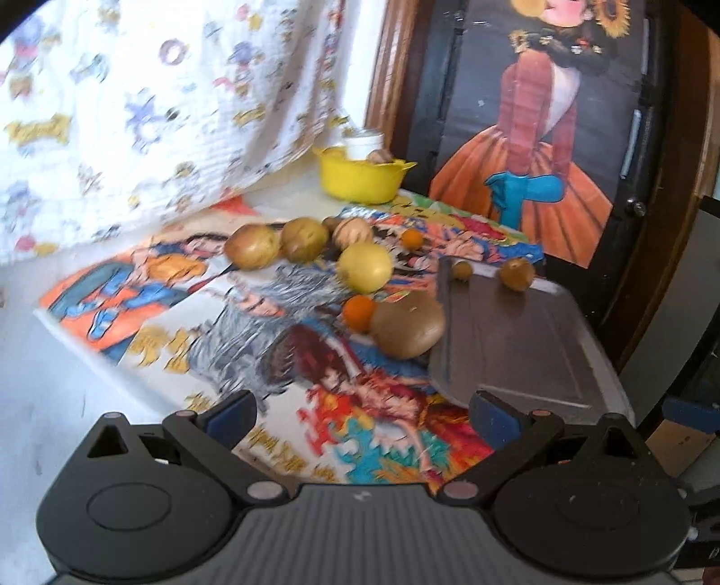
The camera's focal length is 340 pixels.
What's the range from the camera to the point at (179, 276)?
Approx. 31.7 cm.

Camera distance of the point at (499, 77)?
Approx. 74.2 cm.

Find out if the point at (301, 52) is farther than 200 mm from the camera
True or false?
True.

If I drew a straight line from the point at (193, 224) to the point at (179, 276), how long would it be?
Approx. 14.2 cm.

